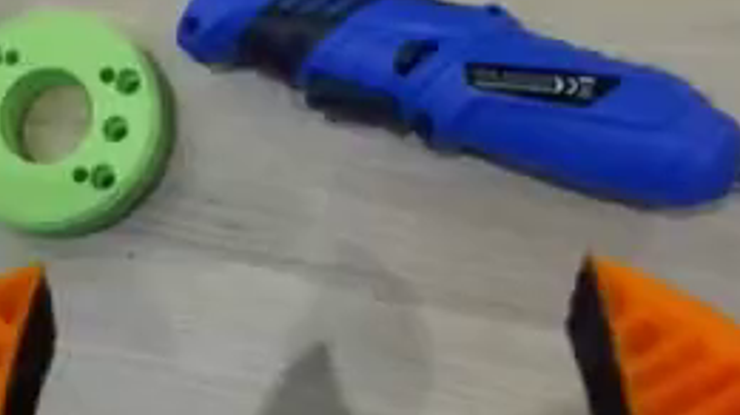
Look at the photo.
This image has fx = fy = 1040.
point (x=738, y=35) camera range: 15.9 inches
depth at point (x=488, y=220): 15.5 inches
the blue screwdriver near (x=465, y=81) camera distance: 14.3 inches
